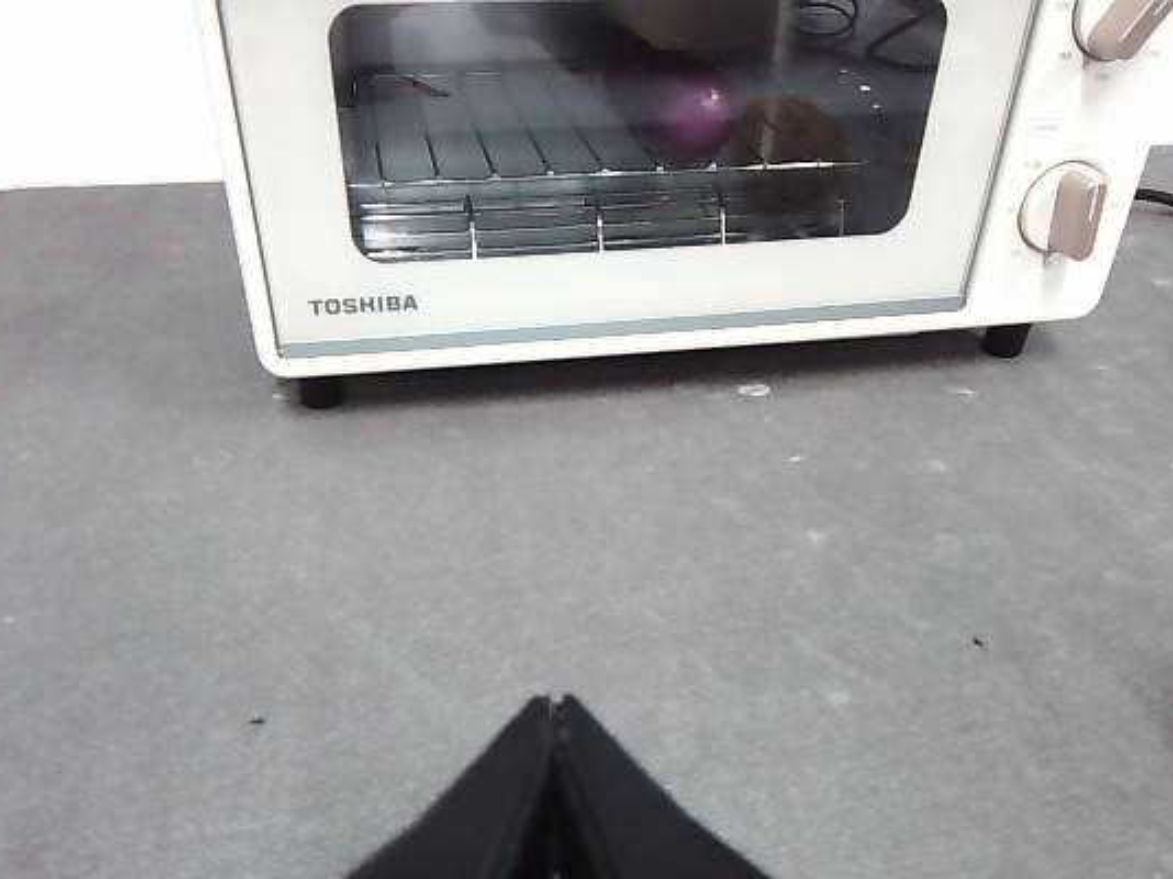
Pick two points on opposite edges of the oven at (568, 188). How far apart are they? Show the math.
Physical span: about 35.6 cm
Endpoints: (229, 188), (1134, 188)
Span in the image = 1134 - 229 = 905 px
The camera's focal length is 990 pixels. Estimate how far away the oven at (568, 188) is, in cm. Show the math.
Depth = focal length * physical span / span in the image = 990 * 35.6 / 905 = 38.9 cm
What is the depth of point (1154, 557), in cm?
34.9
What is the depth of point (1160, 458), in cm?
40.2
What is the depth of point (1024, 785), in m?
0.268
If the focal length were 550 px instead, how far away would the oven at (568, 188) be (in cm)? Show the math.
Depth = focal length * physical span / span in the image = 550 * 35.6 / 905 = 21.6 cm
